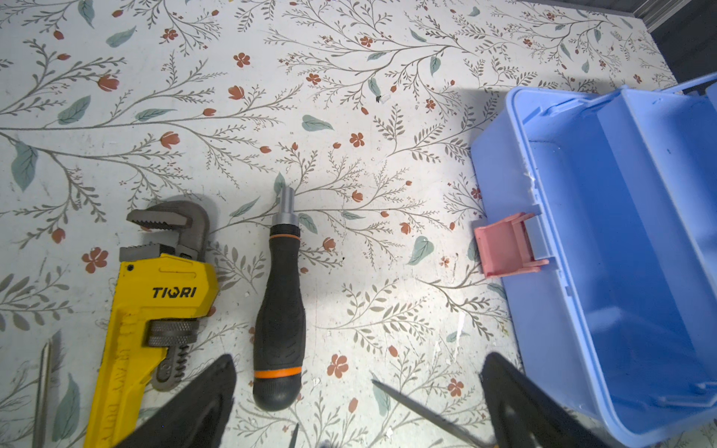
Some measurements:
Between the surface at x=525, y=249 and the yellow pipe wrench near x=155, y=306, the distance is 11.2 inches.
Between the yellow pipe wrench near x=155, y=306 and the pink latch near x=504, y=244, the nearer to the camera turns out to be the yellow pipe wrench.
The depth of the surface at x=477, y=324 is 9.4 inches.
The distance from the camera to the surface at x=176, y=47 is 9.8 inches.
